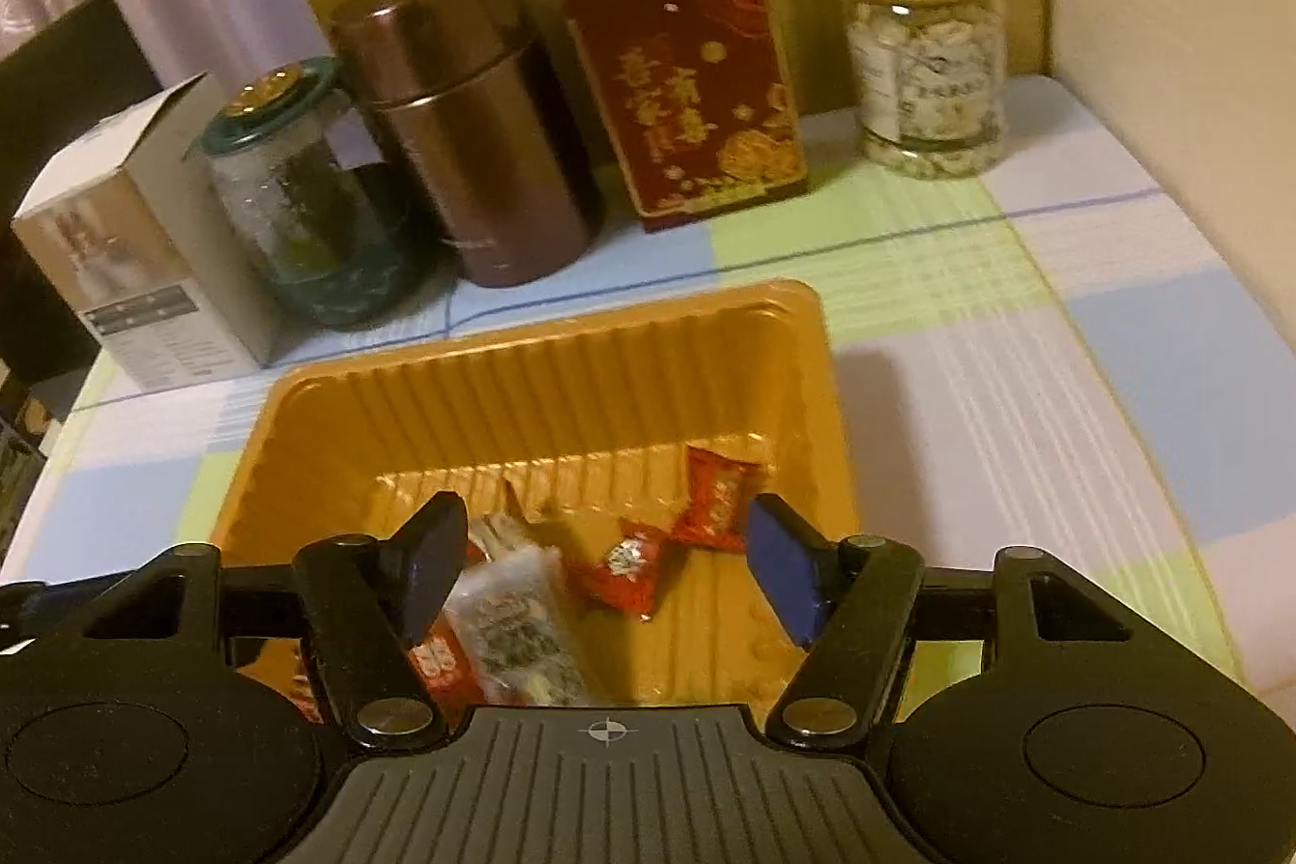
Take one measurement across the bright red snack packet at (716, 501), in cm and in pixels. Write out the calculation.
Actual span ≈ 3.8 cm
Opposite edges: (707, 547), (726, 457)
Span in pixels = √((726 − 707)² + (547 − 457)²) = 92 px
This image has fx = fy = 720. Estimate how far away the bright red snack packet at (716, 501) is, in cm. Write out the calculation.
Depth = focal length × actual span / span in pixels = 720 × 3.8 / 92 = 29.7 cm
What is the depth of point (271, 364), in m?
0.47
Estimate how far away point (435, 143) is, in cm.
38.7
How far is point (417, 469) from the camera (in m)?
0.36
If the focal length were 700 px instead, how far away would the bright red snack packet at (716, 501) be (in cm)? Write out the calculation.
Depth = focal length × actual span / span in pixels = 700 × 3.8 / 92 = 28.9 cm
